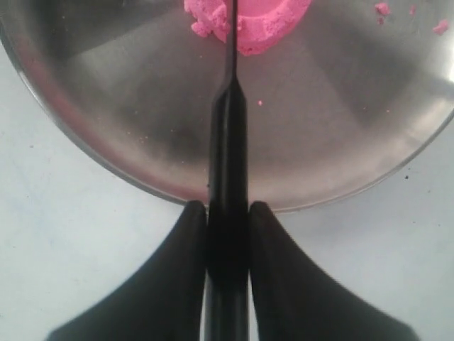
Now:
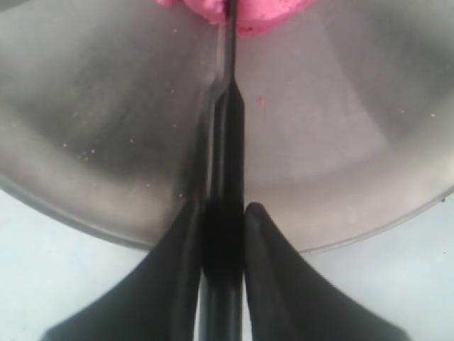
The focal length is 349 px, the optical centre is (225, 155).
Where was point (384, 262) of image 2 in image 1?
[356, 233]
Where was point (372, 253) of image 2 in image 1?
[346, 225]
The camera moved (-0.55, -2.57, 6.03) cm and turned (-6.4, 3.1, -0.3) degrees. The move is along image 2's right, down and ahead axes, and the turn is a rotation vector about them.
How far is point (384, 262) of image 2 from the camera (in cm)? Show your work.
In image 1: (356, 233)
Lens distortion: small
Corrected for the turn = (356, 233) rotated by (6.4, -3.1, 0.3) degrees = (332, 192)
Shift in y = 192 - 262 = -70 px
Pixels from centre = 192 - 155 = 37 px
Depth = (focal length × move down - pixels from centre × move ahead) / shift = (349 × (-2.57) - 37 × 6.03) / (-70) = (-896.93 - 223.11) / (-70) = -1120.04 / (-70) = 16.0 cm
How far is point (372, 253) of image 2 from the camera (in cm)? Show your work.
In image 1: (346, 225)
Lens distortion: small
Corrected for the turn = (346, 225) rotated by (6.4, -3.1, 0.3) degrees = (323, 185)
Shift in y = 185 - 253 = -68 px
Pixels from centre = 185 - 155 = 30 px
Depth = (focal length × move down - pixels from centre × move ahead) / shift = (349 × (-2.57) - 30 × 6.03) / (-68) = (-896.93 - 180.9) / (-68) = -1077.83 / (-68) = 15.9 cm
